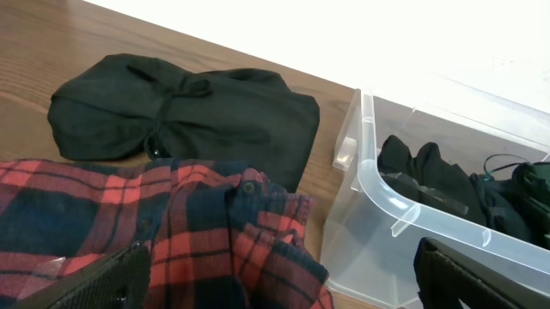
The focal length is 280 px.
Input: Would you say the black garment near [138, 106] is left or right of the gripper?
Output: Left.
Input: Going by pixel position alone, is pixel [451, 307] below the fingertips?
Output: Yes.
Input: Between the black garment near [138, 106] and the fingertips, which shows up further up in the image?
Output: The black garment near [138, 106].
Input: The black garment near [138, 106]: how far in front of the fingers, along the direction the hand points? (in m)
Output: 0.220 meters.
